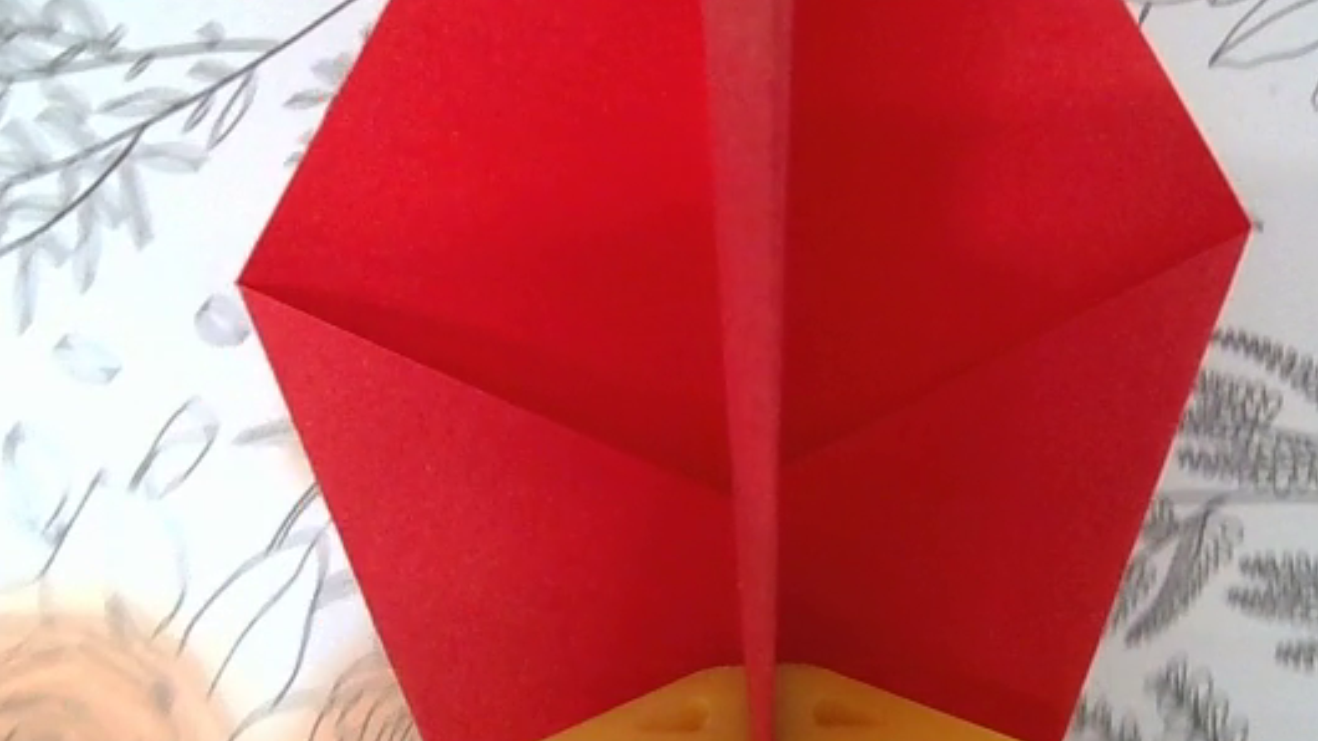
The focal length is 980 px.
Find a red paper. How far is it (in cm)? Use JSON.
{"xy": [637, 110], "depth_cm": 9.4}
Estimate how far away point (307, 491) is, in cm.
10.5
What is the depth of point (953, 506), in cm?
9.5
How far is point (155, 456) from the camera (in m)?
0.11
